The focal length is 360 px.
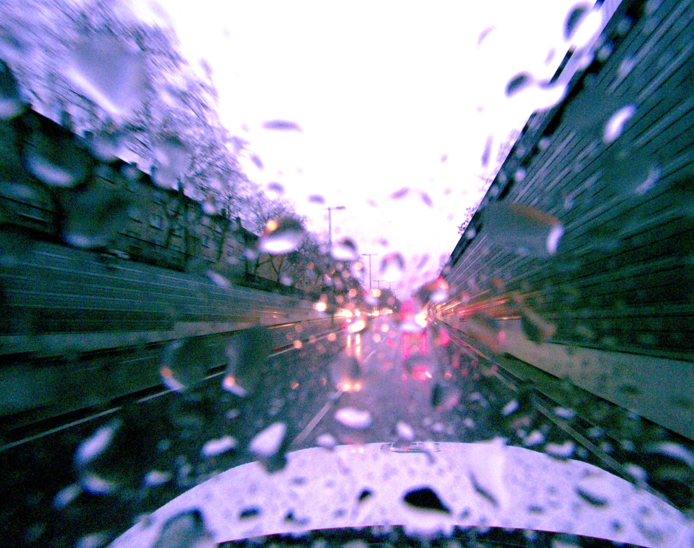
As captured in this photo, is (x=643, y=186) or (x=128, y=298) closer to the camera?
(x=643, y=186)

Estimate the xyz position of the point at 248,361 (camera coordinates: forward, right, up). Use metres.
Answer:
(11.03, -2.81, -2.56)

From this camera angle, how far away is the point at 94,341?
17672 mm

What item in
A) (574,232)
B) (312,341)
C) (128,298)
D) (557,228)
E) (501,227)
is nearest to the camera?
(574,232)

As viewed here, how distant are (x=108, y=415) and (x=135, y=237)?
40.8 m

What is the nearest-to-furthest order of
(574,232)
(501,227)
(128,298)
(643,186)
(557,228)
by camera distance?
(643,186) → (574,232) → (557,228) → (501,227) → (128,298)

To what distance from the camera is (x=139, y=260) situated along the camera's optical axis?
2065 centimetres

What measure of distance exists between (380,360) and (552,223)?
6.13 metres

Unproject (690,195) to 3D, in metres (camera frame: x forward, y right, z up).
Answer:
(3.18, 3.42, 0.79)

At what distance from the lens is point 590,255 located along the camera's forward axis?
16.8 feet

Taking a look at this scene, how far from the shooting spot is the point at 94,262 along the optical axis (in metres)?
18.3

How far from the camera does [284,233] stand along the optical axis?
54.6 m

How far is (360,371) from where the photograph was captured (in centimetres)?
879

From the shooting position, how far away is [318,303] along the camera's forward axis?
55946 millimetres

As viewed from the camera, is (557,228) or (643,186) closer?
(643,186)

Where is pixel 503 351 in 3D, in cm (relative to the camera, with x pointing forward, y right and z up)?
(1015, 473, -231)

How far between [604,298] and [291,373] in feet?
22.7

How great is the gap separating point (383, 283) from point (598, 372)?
62.0 metres

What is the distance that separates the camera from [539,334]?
7.23 meters

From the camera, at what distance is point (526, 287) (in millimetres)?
8112

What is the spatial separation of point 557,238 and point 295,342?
11.9 metres

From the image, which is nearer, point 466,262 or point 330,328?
point 466,262

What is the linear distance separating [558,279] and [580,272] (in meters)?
0.88
